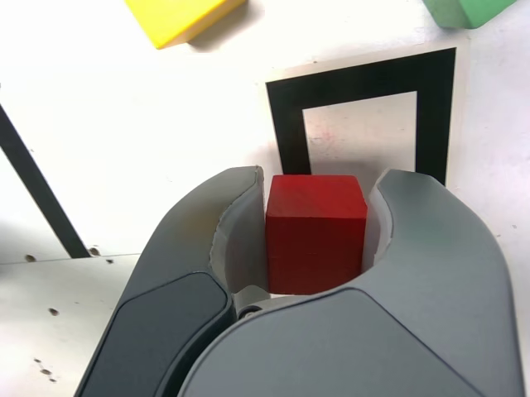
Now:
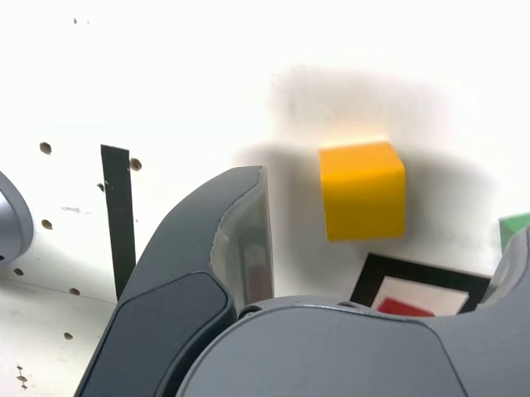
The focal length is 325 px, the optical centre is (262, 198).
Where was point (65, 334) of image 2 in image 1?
[50, 310]
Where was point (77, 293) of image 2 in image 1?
[33, 259]
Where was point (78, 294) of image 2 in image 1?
[34, 260]
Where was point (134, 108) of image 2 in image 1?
out of view
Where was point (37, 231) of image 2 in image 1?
out of view
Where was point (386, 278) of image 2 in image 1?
[308, 113]
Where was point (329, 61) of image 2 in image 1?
out of view
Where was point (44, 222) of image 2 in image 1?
out of view
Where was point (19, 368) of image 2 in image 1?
[37, 361]
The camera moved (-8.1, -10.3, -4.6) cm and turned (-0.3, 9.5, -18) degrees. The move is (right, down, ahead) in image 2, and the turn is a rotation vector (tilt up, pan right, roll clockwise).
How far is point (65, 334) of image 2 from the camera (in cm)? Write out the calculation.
Same point in image 1: (50, 310)
Lens distortion: small
Corrected for the turn = (50, 310) rotated by (0.3, -9.5, 18) degrees = (-65, 234)
Shift in x = -65 − 65 = -130 px
Pixels from centre = -65 − 262 = -327 px
Depth = (focal length × move right − pixels from centre × move ahead) ÷ shift = (325 × (-8.1) − (-327) × (-4.6)) ÷ (-130) = (-2632.5 − 1504.2) ÷ (-130) = -4136.7 ÷ (-130) = 31.8 cm
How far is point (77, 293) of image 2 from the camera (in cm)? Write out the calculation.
Same point in image 1: (33, 259)
Lens distortion: small
Corrected for the turn = (33, 259) rotated by (0.3, -9.5, 18) degrees = (-68, 172)
Shift in x = -68 − 77 = -145 px
Pixels from centre = -68 − 262 = -330 px
Depth = (focal length × move right − pixels from centre × move ahead) ÷ shift = (325 × (-8.1) − (-330) × (-4.6)) ÷ (-145) = (-2632.5 − 1518) ÷ (-145) = -4150.5 ÷ (-145) = 28.6 cm
